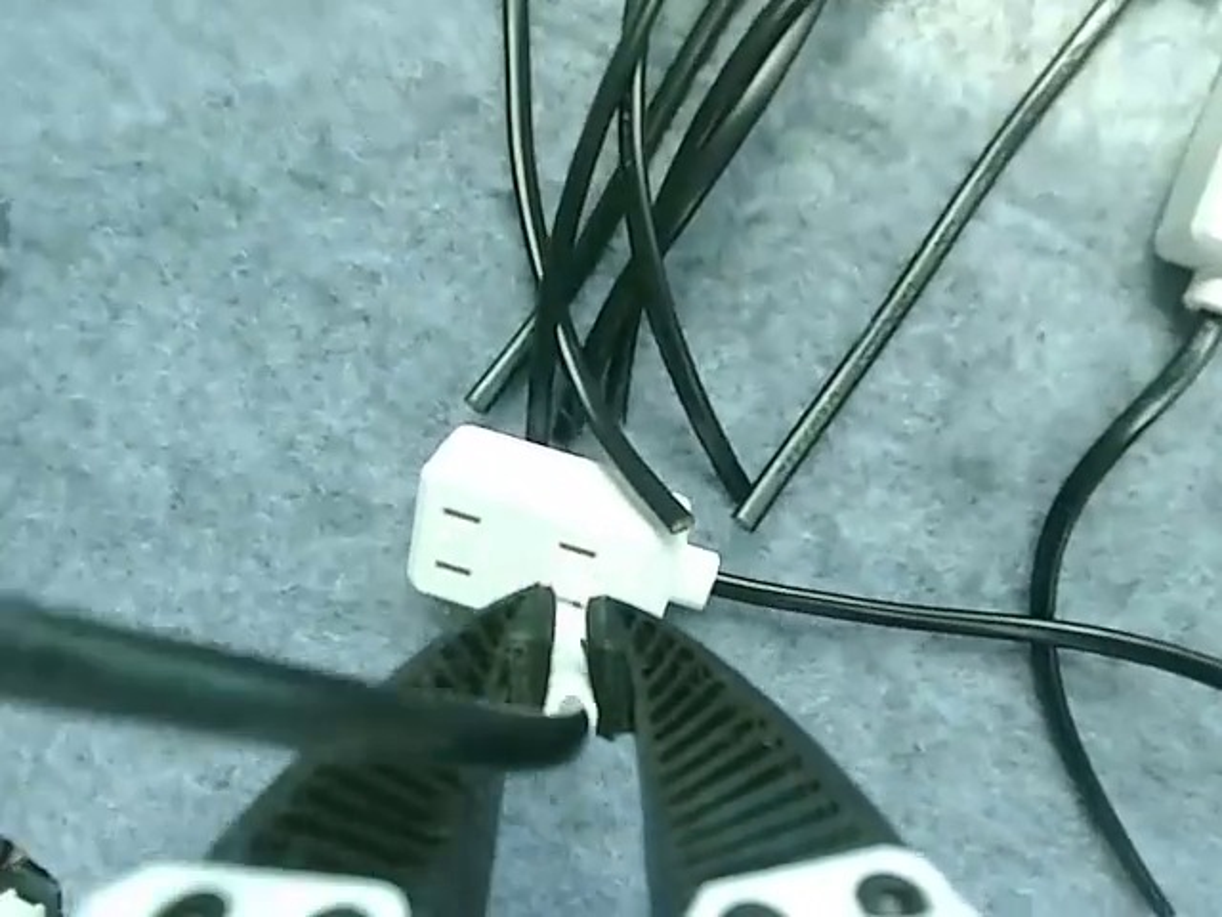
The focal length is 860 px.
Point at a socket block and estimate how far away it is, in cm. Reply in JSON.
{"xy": [514, 518], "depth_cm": 15.2}
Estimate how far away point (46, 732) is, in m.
0.188
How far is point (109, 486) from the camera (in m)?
0.184
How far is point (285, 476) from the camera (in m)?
0.181
